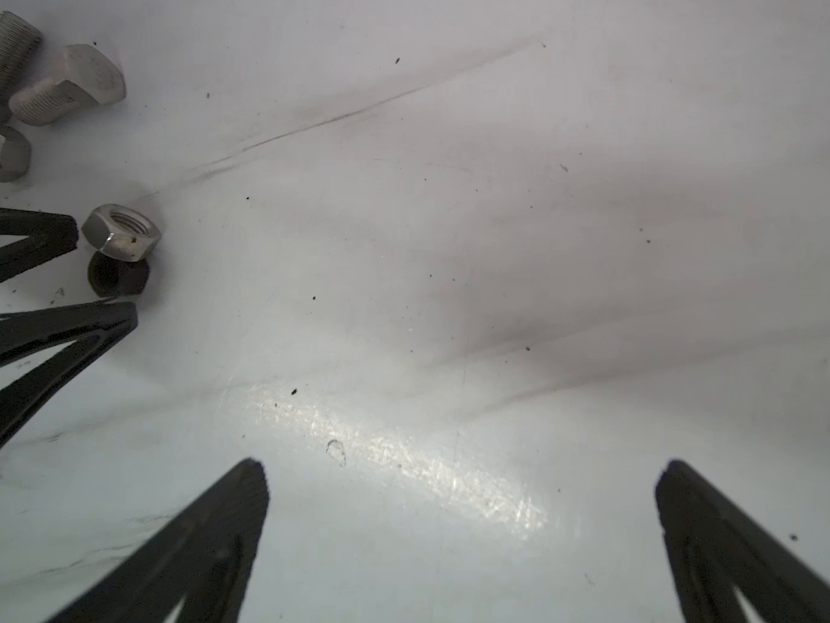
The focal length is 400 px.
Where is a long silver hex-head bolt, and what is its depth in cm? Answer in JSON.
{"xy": [84, 79], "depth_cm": 17.7}
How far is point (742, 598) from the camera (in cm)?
7.1
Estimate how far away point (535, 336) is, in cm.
15.9
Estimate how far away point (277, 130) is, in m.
0.18
